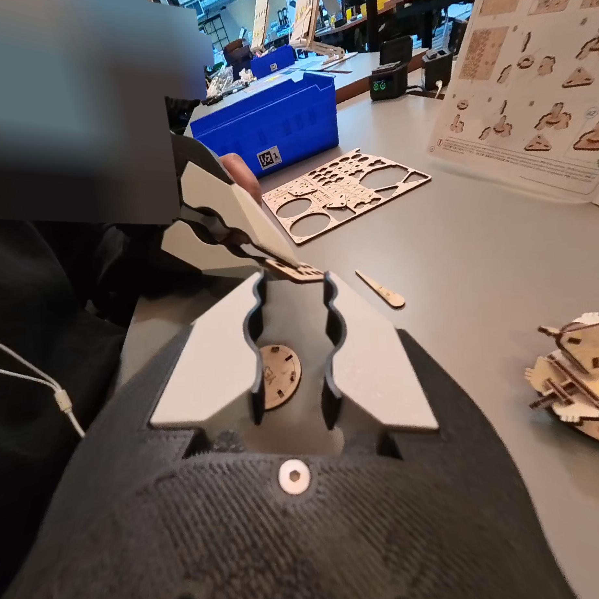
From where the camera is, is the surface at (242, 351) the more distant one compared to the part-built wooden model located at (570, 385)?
No.
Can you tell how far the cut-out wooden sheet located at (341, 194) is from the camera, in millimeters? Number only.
359
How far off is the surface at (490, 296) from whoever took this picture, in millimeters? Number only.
194
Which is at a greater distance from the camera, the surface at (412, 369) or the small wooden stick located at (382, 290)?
small wooden stick located at (382, 290)
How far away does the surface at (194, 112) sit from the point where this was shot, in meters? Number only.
1.376
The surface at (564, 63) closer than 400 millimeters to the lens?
Yes.
